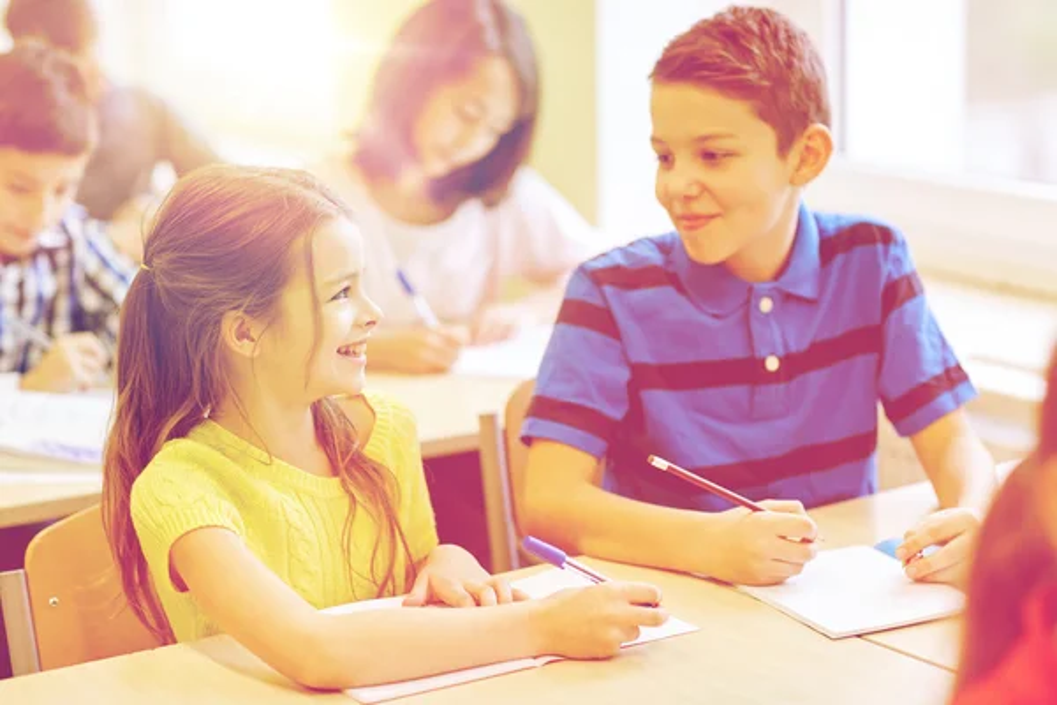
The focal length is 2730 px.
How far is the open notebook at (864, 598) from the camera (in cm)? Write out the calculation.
Endpoints: (738, 587), (962, 602)
True size ≈ 18.8 cm
Apparent size = sqrt((962 - 738)^2 + (602 - 587)^2) = 225 px
Distance = focal length * true size / apparent size = 2730 * 18.8 / 225 = 228.1 cm
